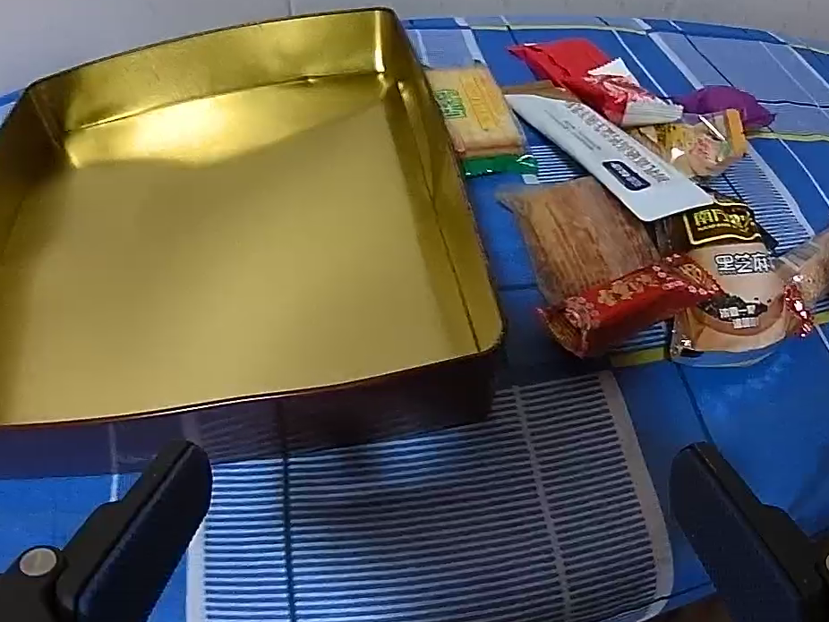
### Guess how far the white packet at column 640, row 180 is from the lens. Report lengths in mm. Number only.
258

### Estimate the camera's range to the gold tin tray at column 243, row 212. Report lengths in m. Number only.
0.288

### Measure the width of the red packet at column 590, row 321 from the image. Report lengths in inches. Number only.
1.0

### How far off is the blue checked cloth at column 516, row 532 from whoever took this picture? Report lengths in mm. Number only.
187

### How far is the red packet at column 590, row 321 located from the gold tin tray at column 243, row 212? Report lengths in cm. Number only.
19.1

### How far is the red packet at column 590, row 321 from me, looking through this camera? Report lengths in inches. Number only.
8.5

